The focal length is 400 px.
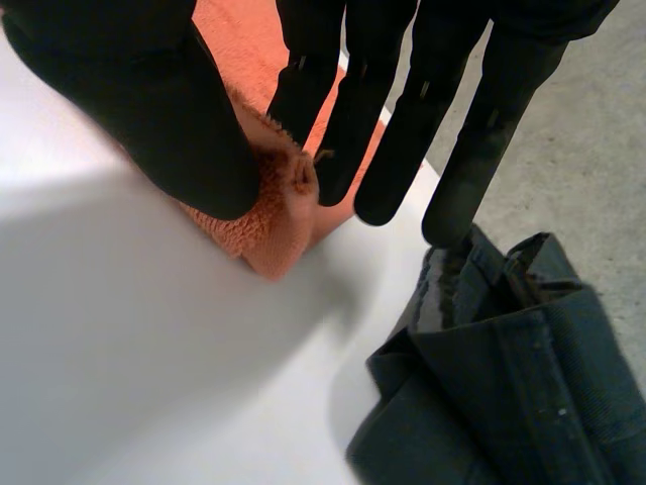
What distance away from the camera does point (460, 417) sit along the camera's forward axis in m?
0.132

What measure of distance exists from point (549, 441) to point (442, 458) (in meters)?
0.036

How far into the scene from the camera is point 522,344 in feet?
0.347

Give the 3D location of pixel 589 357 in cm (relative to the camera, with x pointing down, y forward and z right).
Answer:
(3.0, 10.1, 7.0)

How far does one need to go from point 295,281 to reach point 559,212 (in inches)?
16.20

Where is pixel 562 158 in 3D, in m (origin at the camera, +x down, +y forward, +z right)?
(-0.090, 0.436, 0.269)

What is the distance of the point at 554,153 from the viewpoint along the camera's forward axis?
439 mm

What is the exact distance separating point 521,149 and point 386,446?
1.393 ft

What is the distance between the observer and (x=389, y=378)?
15.3cm

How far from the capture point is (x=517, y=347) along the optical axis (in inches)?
4.20

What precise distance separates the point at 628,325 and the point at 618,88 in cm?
25.9

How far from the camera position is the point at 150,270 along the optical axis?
11.2 cm

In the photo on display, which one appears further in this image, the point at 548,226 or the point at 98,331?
the point at 548,226

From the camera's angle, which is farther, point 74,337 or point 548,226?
point 548,226

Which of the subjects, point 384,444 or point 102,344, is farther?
point 384,444

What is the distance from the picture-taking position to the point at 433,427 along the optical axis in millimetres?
131

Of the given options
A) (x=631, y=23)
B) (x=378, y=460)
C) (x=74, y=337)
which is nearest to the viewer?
(x=74, y=337)

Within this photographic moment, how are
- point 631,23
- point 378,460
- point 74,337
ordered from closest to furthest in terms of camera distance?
point 74,337 < point 378,460 < point 631,23

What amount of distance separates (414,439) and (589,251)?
42.2cm

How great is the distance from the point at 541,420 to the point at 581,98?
427 millimetres

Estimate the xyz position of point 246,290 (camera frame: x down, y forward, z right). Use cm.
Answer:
(1.7, 13.4, -2.4)

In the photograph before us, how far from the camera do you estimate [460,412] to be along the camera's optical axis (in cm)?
13.2

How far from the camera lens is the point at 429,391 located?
0.140 m
